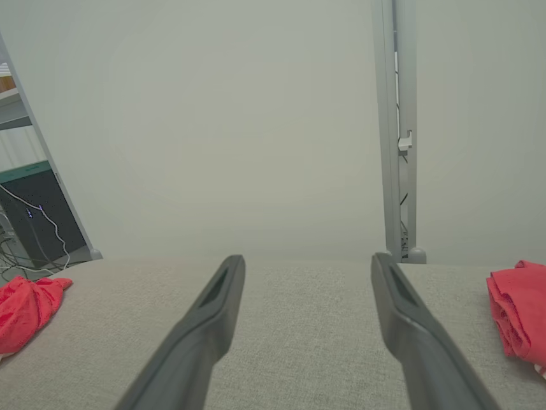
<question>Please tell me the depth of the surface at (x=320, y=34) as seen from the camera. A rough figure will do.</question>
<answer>62 cm</answer>
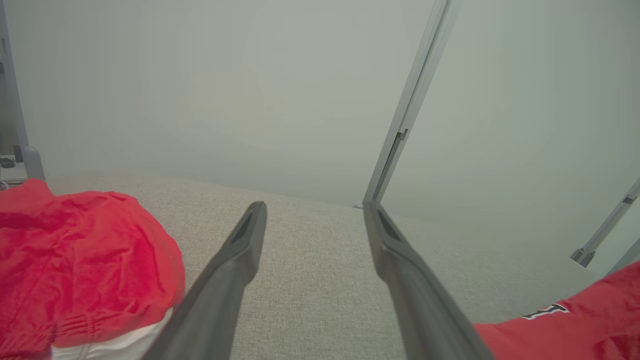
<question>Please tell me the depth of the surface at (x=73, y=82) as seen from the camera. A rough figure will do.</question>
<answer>56 cm</answer>
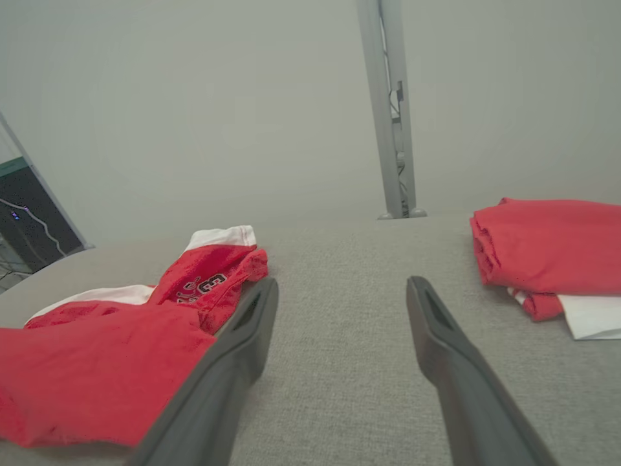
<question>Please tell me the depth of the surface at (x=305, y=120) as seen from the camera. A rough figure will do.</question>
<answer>68 cm</answer>
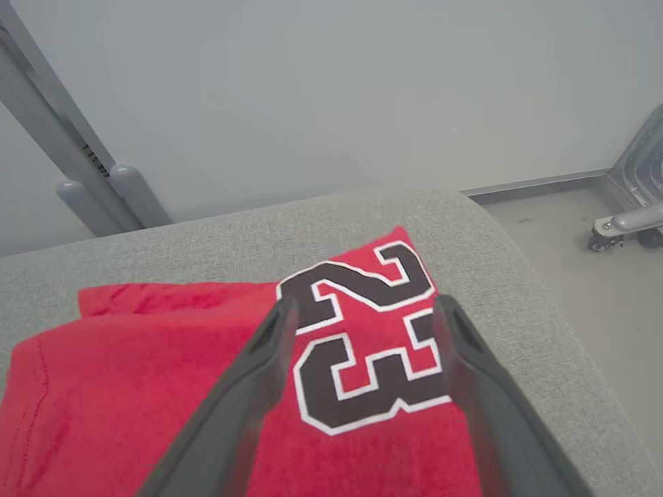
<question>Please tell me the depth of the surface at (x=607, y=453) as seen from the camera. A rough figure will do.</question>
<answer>15 cm</answer>
